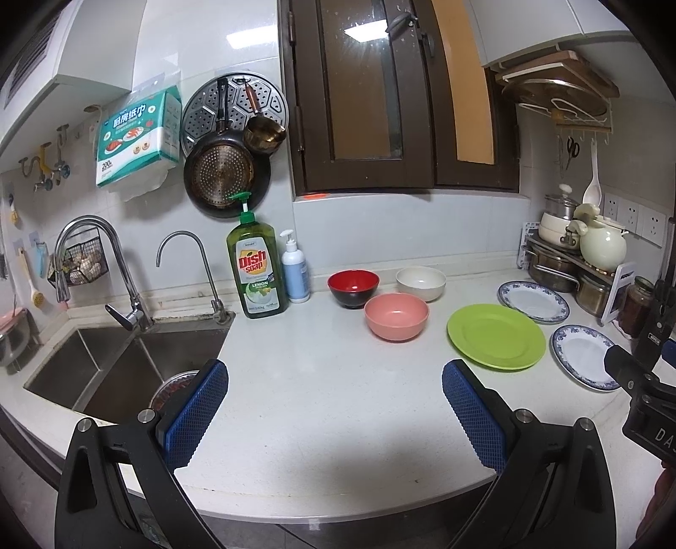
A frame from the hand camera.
**Question:** Drag the green plate at pixel 496,336 horizontally toward the nearest side edge of the frame. Which of its sides is at the front, left or right?
A: right
B: left
**Answer:** A

**Question:** When the green plate at pixel 496,336 is dragged toward the photo's centre, which side of it leads, right or left?
A: left
B: right
**Answer:** A

**Question:** If the image were rotated a full 360 degrees, which side would the smaller blue plate at pixel 533,300 be on, left or right?
A: right
B: left
**Answer:** A

**Question:** Which way should the camera pan to bring the smaller blue plate at pixel 533,300 to the centre of the view, left or right?
A: right
B: left
**Answer:** A

